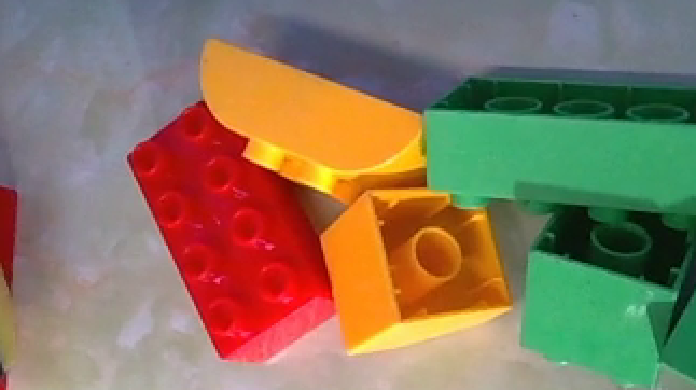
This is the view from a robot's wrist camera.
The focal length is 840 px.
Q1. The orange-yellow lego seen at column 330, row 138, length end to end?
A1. about 6 centimetres

